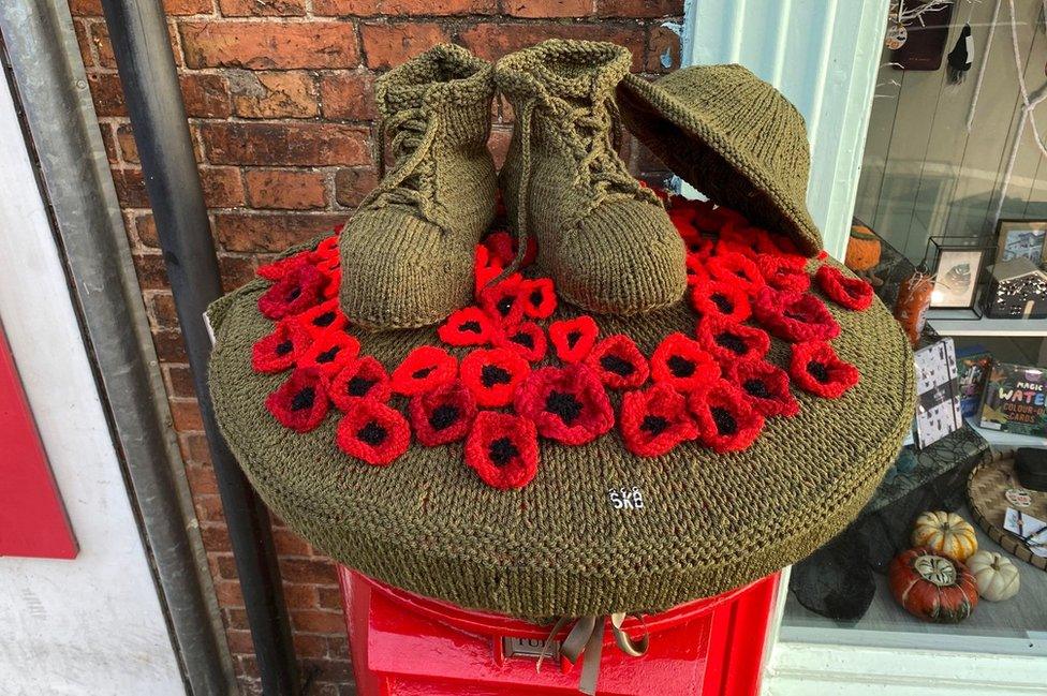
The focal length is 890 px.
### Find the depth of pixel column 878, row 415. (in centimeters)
The camera is 65.5 cm from pixel column 878, row 415.

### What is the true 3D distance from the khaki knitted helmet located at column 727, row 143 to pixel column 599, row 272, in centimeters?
Just about 16.0 cm.

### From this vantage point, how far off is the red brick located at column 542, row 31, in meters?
1.046 m.

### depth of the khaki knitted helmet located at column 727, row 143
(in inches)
It's roughly 27.6 in from the lens.

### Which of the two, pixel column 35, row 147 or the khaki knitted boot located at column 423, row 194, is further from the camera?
Pixel column 35, row 147, it's more distant.

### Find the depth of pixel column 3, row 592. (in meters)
The depth is 1.434 m.

